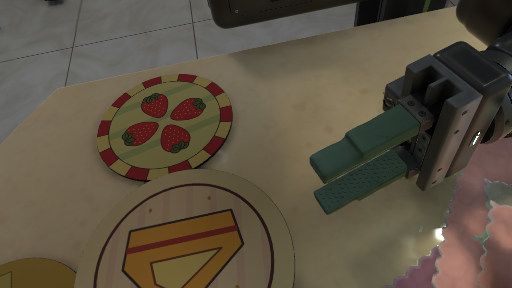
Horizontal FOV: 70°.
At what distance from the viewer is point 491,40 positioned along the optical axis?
0.320 meters

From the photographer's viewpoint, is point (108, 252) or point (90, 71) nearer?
point (108, 252)

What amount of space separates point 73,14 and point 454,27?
2037mm

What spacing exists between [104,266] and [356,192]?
195 millimetres

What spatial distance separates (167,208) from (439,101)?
0.702ft

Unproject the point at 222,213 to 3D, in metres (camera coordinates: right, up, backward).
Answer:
(-0.026, -0.053, -0.280)

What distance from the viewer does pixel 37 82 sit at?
1.677 meters

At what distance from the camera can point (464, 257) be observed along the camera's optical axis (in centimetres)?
29.6

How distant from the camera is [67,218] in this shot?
1.195 ft

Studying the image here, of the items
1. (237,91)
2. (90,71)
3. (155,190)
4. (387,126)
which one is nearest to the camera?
(387,126)

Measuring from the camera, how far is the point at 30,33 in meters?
1.923

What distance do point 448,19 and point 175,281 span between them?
0.462m

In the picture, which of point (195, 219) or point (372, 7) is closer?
point (195, 219)

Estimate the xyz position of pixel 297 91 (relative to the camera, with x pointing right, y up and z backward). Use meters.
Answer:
(0.049, 0.062, -0.433)

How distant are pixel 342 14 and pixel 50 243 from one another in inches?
65.60

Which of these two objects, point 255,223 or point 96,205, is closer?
point 255,223

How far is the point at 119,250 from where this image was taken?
0.271m

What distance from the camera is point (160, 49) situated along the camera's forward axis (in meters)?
1.724

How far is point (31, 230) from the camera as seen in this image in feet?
1.183

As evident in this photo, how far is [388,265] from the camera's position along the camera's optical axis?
0.304 meters

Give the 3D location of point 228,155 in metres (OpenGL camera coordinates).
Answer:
(-0.029, -0.012, -0.389)

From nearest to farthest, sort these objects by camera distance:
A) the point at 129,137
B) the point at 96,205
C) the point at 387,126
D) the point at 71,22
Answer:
the point at 387,126, the point at 96,205, the point at 129,137, the point at 71,22

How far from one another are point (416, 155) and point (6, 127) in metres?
1.697
